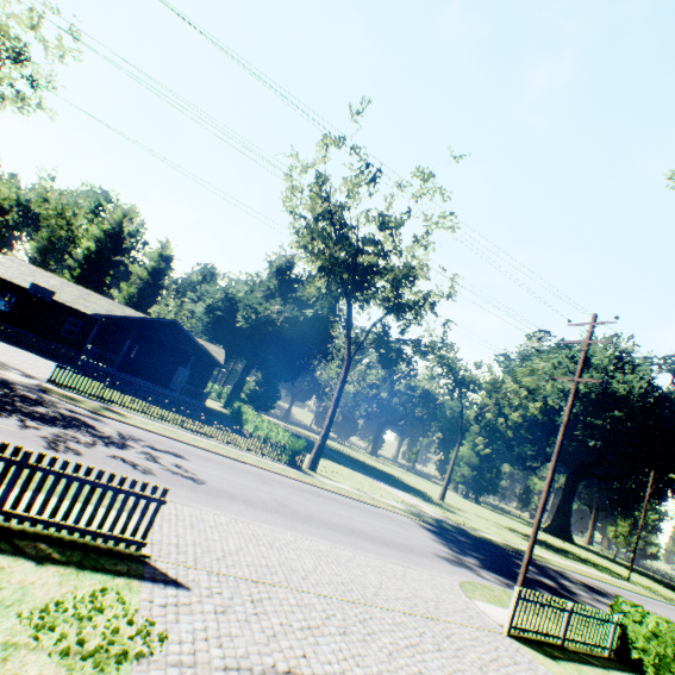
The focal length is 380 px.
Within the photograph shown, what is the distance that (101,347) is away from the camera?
114 feet

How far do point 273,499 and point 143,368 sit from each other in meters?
26.4

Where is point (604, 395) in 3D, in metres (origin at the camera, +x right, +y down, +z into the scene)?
(40.45, 8.93, 57.19)

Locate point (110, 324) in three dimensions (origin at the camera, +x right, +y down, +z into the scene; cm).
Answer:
(-2074, -113, 3498)

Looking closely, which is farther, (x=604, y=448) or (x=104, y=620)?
(x=604, y=448)

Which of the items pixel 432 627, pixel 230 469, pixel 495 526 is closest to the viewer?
pixel 432 627

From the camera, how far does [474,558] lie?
1919cm

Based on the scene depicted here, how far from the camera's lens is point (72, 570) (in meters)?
5.89

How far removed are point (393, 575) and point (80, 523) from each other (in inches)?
348

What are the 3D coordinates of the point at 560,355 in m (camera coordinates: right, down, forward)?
(38.69, 3.21, 65.81)

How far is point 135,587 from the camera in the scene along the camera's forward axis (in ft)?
20.0

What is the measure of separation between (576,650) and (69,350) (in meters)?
39.2

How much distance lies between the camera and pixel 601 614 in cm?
1225

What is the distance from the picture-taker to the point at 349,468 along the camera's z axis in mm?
39693

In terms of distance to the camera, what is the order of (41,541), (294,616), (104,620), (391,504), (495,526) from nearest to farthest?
(104,620) → (41,541) → (294,616) → (391,504) → (495,526)

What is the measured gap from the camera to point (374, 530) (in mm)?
16531

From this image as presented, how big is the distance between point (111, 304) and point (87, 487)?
3459 centimetres

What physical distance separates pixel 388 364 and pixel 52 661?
2721 cm

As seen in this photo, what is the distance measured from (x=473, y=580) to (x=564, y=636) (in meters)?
3.56

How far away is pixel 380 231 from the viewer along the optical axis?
79.3ft

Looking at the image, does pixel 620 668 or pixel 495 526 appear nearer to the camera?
pixel 620 668

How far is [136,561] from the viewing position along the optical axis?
6.85 m

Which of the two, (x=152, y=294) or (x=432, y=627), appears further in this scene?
(x=152, y=294)
